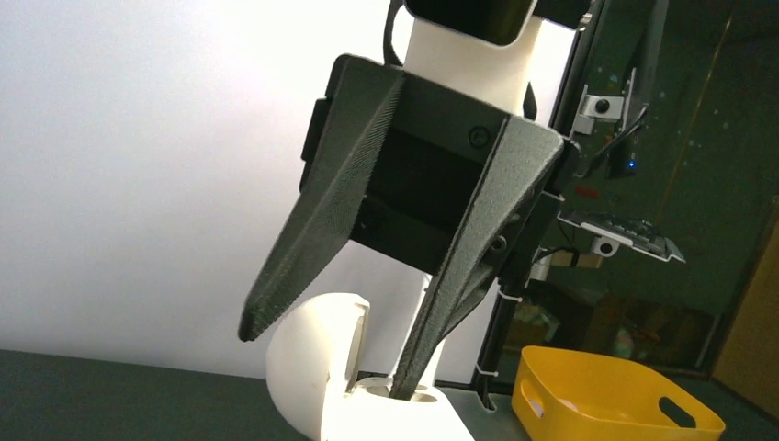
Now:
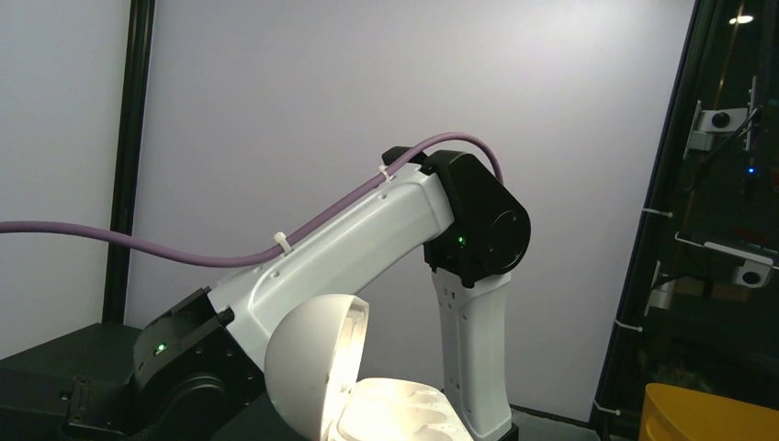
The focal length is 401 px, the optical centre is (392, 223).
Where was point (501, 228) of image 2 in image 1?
moved
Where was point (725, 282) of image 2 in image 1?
[586, 252]
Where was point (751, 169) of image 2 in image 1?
[632, 163]
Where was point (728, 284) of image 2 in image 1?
[588, 253]
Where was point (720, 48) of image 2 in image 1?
[605, 35]
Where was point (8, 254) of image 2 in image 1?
out of view
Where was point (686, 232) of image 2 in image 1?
[565, 212]
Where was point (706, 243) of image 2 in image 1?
[582, 224]
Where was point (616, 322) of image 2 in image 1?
[500, 294]
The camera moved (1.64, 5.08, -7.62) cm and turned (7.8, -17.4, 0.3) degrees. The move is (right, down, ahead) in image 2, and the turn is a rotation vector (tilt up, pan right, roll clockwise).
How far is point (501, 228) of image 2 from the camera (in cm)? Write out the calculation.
In image 1: it moved, so can't triangulate
Estimated depth ≈ 32.5 cm
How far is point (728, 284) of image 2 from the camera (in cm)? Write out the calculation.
In image 1: (588, 253)
Lens distortion: small
Corrected for the turn = (588, 253) rotated by (-7.8, 17.4, -0.3) degrees = (780, 322)
Disparity in x = 780 − 728 = 52 px
Pixels from centre = 780 − 392 = 388 px
Depth = (focal length × move right − pixels from centre × move ahead) / disparity = (401 × 1.64 − 388 × (-7.62)) / 52 = (657.64 − (-2956.56)) / 52 = 3614.2 / 52 = 69.5 cm
